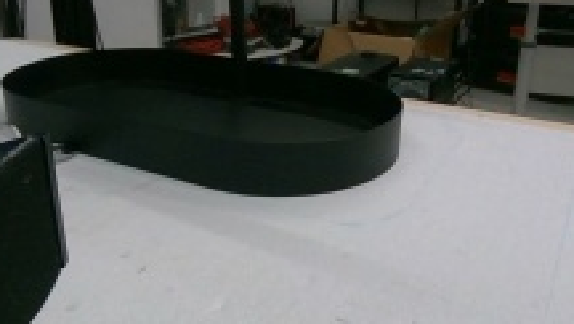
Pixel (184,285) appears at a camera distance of 23.0 cm.
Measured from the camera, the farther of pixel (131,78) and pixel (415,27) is pixel (415,27).
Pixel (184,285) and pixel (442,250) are 11.1 cm apart.
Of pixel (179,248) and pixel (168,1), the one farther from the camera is pixel (168,1).
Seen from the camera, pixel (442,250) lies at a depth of 25.4 cm.
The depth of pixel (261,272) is 23.9 cm.
